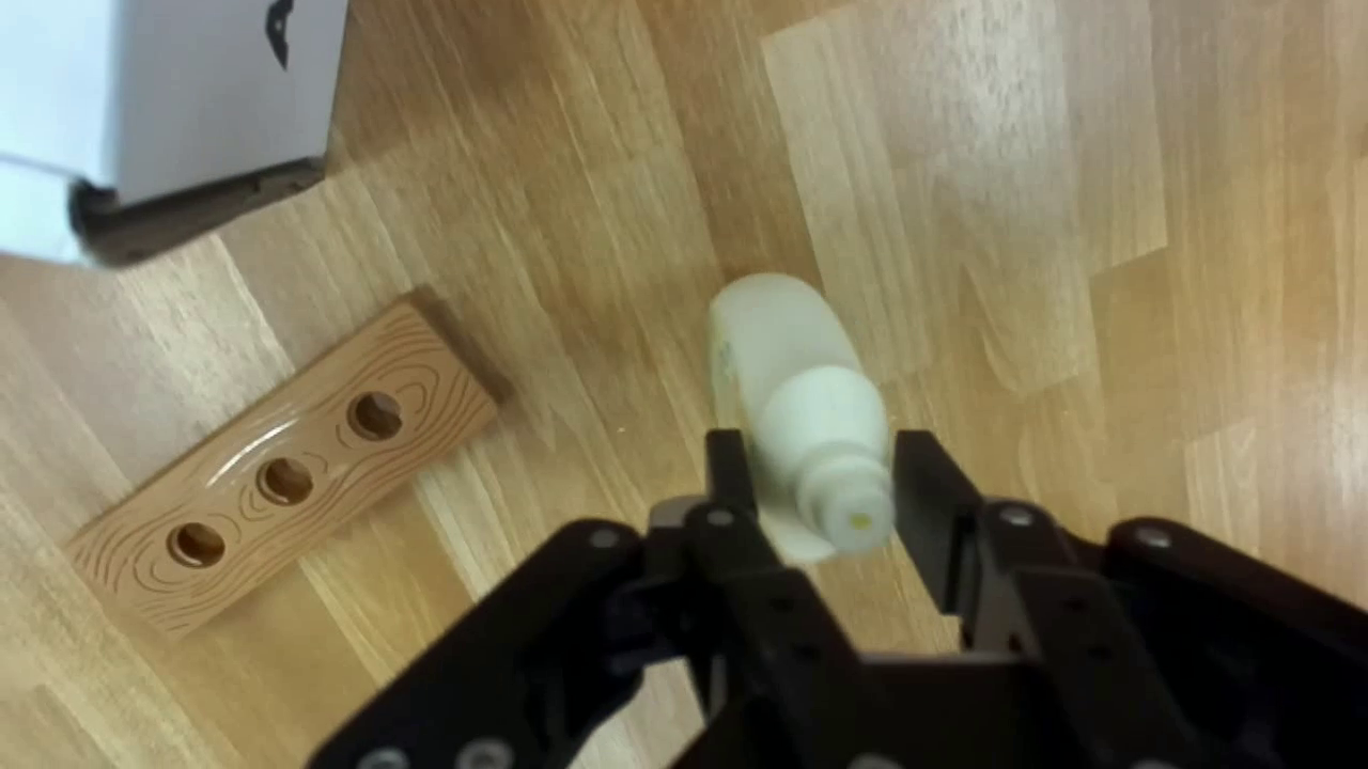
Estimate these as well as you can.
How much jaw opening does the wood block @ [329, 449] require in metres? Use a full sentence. To fit around the wood block @ [329, 449], the fingers should spread 0.039 m.
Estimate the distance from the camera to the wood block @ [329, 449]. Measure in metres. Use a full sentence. Looking through the camera, the wood block @ [329, 449] is about 0.204 m away.
